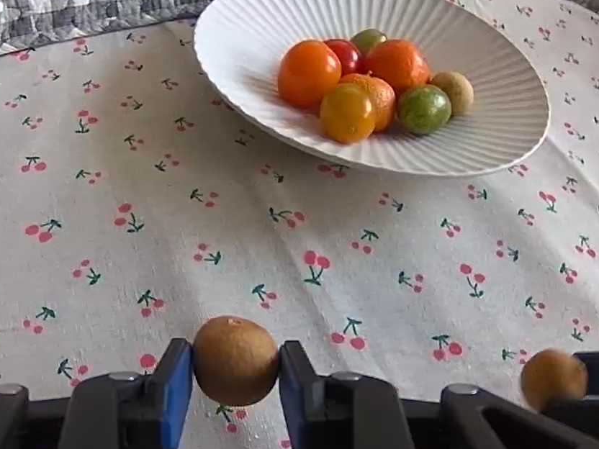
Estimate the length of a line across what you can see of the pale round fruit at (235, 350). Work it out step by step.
Real size: about 2.4 cm
Edges: (235, 316), (235, 406)
Apparent size = 406 - 316 = 90 px
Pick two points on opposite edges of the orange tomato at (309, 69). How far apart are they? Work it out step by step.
Real size: about 3.8 cm
Edges: (283, 100), (329, 47)
Apparent size = sqrt((329 - 283)^2 + (100 - 47)^2) = 70 px
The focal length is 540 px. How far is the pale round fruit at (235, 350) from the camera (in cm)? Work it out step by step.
Distance = focal length * real size / apparent size = 540 * 2.4 / 90 = 14.4 cm
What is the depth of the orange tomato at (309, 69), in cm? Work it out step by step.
Distance = focal length * real size / apparent size = 540 * 3.8 / 70 = 29.3 cm
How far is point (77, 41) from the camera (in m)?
0.349
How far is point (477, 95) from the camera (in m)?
0.308
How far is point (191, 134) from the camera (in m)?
0.295
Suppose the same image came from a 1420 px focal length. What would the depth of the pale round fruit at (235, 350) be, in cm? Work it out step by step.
Distance = focal length * real size / apparent size = 1420 * 2.4 / 90 = 37.9 cm
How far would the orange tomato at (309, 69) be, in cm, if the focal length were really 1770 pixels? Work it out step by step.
Distance = focal length * real size / apparent size = 1770 * 3.8 / 70 = 96.1 cm
